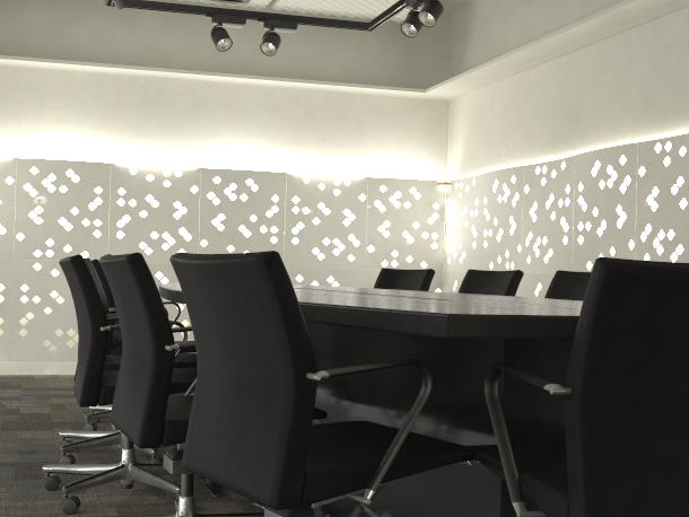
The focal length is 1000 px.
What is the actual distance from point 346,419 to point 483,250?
4.18 meters

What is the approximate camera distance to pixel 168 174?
22.3 ft

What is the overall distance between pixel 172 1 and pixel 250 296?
17.9 feet

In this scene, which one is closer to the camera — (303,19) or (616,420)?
(616,420)

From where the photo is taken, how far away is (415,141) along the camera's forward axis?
7.35 metres

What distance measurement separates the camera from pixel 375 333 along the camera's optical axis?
2.48 metres

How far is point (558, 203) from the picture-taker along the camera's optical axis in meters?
5.73

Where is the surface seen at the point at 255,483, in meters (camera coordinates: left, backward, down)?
(0.16, -1.78, 0.40)

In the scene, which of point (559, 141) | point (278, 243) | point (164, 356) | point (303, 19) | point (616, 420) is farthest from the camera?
point (278, 243)

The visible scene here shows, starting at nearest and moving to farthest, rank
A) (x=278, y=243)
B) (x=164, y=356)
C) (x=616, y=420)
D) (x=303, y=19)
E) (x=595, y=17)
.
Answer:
(x=616, y=420), (x=164, y=356), (x=595, y=17), (x=303, y=19), (x=278, y=243)

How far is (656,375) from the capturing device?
1605 mm

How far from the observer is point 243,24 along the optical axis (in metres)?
5.27

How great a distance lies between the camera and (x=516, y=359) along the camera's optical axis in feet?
6.81

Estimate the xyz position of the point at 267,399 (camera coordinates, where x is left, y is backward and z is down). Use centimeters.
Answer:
(14, -179, 25)

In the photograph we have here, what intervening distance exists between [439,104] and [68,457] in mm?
4618

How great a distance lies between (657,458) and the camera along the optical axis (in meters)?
1.61

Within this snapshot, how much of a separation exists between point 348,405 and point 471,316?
36.4 inches

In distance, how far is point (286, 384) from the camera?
1.75m

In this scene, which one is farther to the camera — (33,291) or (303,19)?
(33,291)

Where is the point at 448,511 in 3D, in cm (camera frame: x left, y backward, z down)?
(-23, -220, 56)

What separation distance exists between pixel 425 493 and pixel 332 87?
5.04 meters

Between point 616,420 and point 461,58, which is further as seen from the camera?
point 461,58

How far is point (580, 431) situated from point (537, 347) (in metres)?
0.50
